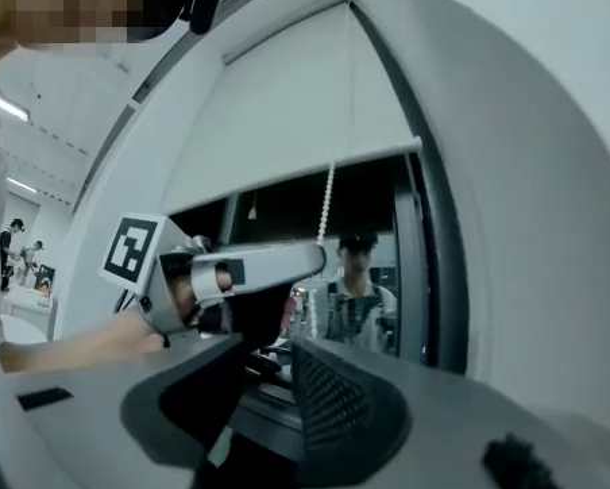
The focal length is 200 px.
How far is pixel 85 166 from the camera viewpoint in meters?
1.82

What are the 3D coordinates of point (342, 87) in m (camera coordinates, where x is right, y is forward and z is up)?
(0.094, 0.389, 0.348)

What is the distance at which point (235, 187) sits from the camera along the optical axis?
0.42 metres

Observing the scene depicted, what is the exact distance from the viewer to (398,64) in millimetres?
364

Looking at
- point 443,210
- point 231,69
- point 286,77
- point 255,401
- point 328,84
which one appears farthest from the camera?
point 231,69

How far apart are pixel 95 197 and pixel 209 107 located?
1.913 ft

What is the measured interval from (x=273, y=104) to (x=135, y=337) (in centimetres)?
58.2

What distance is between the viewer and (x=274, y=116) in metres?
0.46

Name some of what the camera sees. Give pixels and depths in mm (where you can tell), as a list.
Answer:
- chain [325,207]
- blind [296,119]: 414 mm

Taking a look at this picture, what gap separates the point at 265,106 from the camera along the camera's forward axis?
0.49 meters

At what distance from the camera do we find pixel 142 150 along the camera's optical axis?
513mm

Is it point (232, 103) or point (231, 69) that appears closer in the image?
point (232, 103)

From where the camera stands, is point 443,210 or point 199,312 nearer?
point 199,312

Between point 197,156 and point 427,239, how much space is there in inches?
26.06

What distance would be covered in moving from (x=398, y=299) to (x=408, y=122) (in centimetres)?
28.6

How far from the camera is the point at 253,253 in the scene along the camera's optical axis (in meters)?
0.14

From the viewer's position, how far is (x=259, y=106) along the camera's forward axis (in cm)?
50.8

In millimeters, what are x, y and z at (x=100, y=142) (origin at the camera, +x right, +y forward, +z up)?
(-2330, 1493, 1196)
